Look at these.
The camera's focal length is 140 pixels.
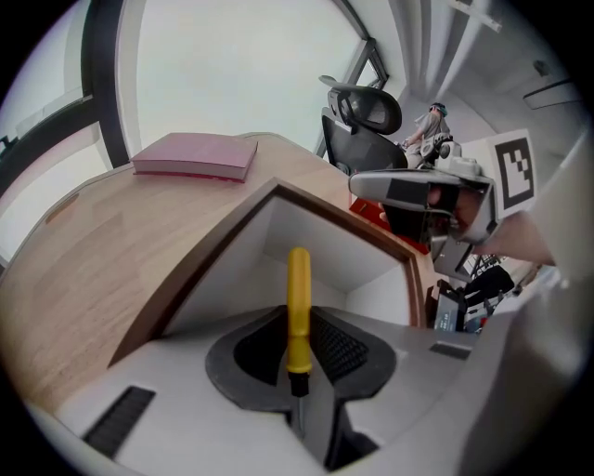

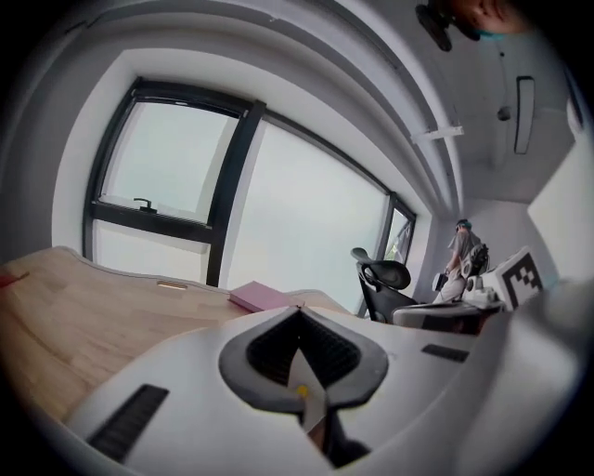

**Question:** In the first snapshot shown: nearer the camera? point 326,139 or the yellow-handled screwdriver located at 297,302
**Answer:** The yellow-handled screwdriver located at 297,302.

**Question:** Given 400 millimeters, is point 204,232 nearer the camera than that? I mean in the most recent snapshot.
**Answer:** No.

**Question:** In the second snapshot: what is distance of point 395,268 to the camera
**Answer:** Approximately 469 millimeters.

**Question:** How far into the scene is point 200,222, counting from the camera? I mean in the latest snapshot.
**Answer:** Approximately 722 millimeters.

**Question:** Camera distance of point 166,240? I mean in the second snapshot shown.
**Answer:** Approximately 648 millimeters.

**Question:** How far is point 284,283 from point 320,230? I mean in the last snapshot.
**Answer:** Approximately 526 millimeters.

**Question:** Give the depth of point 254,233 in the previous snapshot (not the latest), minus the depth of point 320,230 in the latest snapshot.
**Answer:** -1067 millimeters.

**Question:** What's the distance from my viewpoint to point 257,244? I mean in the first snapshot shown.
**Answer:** Approximately 118 millimeters.

